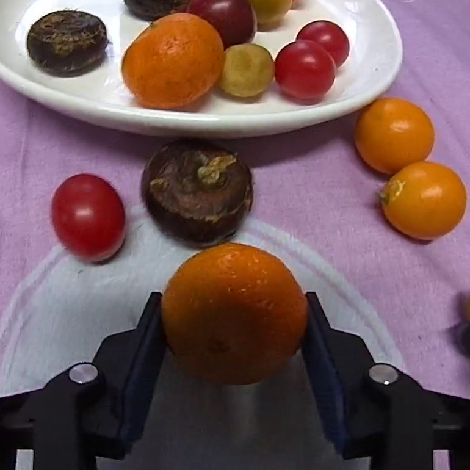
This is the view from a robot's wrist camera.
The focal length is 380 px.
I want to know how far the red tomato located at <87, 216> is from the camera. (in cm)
approx. 11.7 centimetres

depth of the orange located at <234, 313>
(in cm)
approx. 9.6 centimetres

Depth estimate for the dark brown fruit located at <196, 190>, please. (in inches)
approx. 5.1 inches

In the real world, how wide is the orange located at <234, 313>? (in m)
approx. 0.042 metres

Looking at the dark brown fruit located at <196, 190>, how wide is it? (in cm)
approx. 4.0 centimetres

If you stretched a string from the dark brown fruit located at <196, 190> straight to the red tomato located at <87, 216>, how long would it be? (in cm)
approx. 3.8 centimetres

